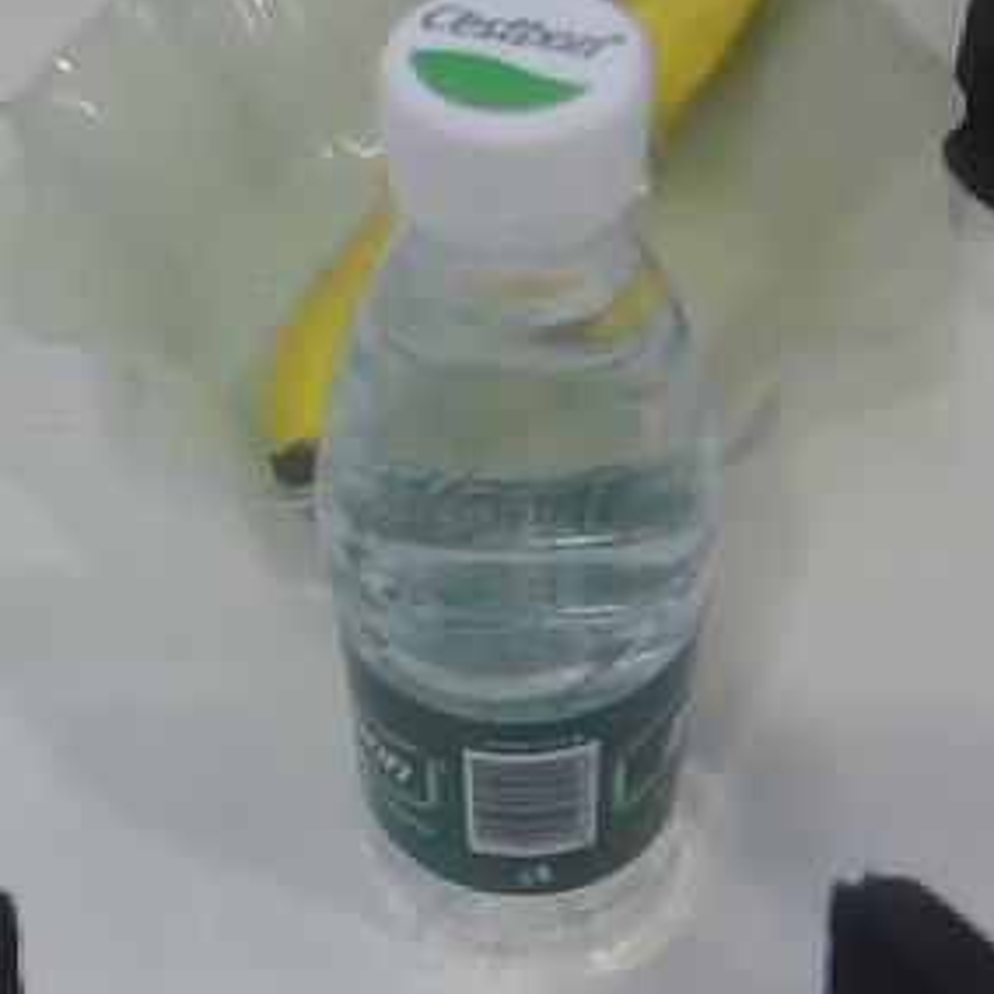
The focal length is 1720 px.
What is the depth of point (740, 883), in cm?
32.4
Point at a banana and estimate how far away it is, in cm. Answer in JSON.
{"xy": [694, 1], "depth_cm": 41.1}
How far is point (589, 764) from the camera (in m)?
0.27
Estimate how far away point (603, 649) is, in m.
0.25
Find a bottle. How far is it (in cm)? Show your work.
Pixel: (516, 467)
Endpoints: (323, 474), (712, 474)
Apparent size = 712 - 323 = 389 px
Physical size ~ 5.6 cm
Depth = focal length * physical size / apparent size = 1720 * 5.6 / 389 = 24.8 cm
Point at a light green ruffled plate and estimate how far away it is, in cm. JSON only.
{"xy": [197, 134], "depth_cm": 43.5}
